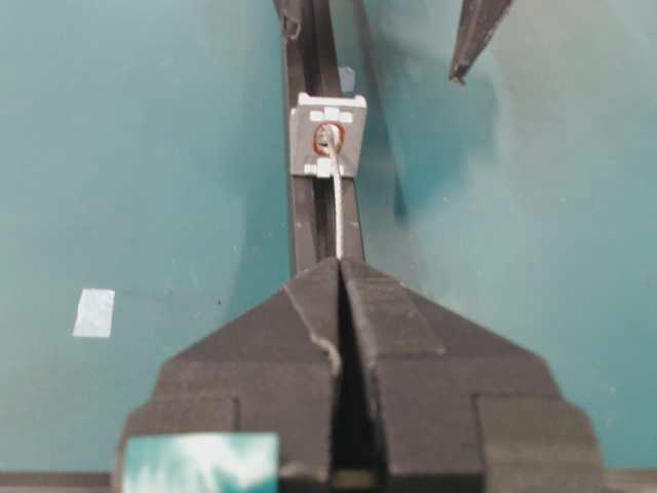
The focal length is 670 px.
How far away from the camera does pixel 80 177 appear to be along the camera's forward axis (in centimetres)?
24.3

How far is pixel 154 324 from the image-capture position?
20.7 centimetres

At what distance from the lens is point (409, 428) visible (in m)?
0.075

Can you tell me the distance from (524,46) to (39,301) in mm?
260

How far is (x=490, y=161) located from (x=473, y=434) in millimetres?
218

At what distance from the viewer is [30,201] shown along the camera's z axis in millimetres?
233

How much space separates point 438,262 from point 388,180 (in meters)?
0.043

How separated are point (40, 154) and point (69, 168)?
0.013 meters

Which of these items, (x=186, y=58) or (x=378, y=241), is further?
(x=186, y=58)

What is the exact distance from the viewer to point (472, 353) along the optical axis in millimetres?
87

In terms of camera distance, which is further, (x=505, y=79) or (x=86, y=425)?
(x=505, y=79)

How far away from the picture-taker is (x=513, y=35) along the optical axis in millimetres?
344

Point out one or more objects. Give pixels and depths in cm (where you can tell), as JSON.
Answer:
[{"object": "wire", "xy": [338, 211]}, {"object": "block", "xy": [329, 139], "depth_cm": 19.3}]

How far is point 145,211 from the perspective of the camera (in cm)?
23.6

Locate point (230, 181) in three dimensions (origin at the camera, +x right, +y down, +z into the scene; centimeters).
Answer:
(-3.5, -2.8, 25.0)

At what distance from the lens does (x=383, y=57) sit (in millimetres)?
317

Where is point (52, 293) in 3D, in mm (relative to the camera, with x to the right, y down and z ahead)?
(-85, 12, 210)

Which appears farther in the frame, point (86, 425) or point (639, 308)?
point (639, 308)
